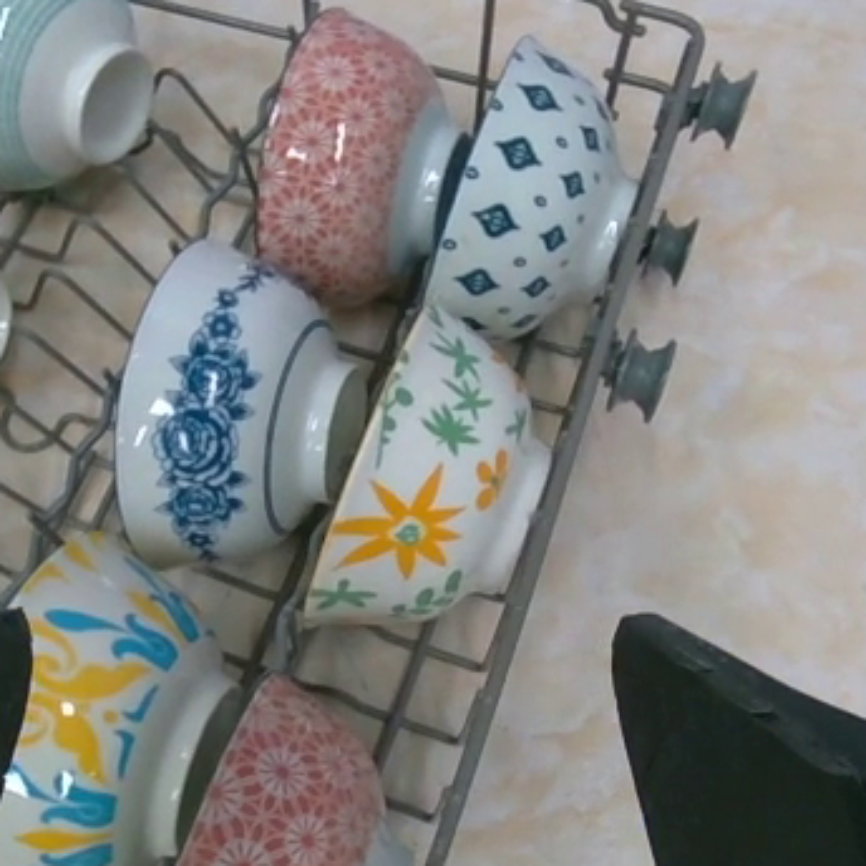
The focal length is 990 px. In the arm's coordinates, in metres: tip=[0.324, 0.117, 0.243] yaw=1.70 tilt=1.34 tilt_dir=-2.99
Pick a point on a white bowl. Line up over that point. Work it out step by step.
White bowl: pixel (240, 414)
Spot straight below the gripper: (361, 788)
Offset right in the image ≈ -0.035 m
Offset up in the image ≈ 0.109 m
Image right, in the arm's axes = (cos(yaw), sin(yaw)) = (cos(1.70), sin(1.70)) = (-0.129, 0.992)
Image up, in the arm's axes = (-sin(yaw), cos(yaw)) = (-0.992, -0.129)
Move = offset right * image right + offset up * image up = -0.035 * (-0.129, 0.992) + 0.109 * (-0.992, -0.129) = (-0.104, -0.049) m
Goal = tip + move = (0.324, 0.117) + (-0.104, -0.049) = (0.220, 0.068) m
Distance to move = sqrt((-0.104)^2 + (-0.049)^2) = 0.115 m
Already lined up (within 0.02 m)? 0.115 >= 0.02, so no
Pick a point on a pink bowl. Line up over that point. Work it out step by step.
Pink bowl: pixel (363, 137)
Spot straight below the gripper: (361, 788)
Offset right in the image ≈ 0.004 m
Offset up in the image ≈ 0.216 m
Image right, in the arm's axes = (cos(yaw), sin(yaw)) = (cos(1.70), sin(1.70)) = (-0.129, 0.992)
Image up, in the arm's axes = (-sin(yaw), cos(yaw)) = (-0.992, -0.129)
Move = offset right * image right + offset up * image up = 0.004 * (-0.129, 0.992) + 0.216 * (-0.992, -0.129) = (-0.215, -0.024) m
Goal = tip + move = (0.324, 0.117) + (-0.215, -0.024) = (0.109, 0.093) m
Distance to move = sqrt((-0.215)^2 + (-0.024)^2) = 0.216 m
Already lined up (within 0.02 m)? 0.216 >= 0.02, so no
